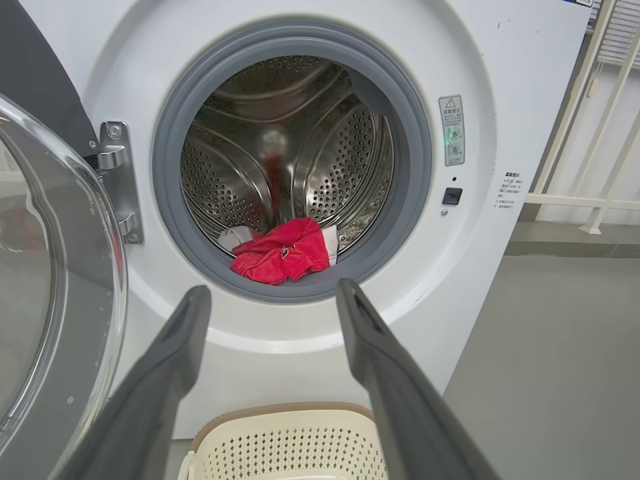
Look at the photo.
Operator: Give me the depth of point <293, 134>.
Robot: 61.4 centimeters.
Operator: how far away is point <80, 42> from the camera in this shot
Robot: 23.3 centimeters.
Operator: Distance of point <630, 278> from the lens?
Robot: 122.3 centimeters.
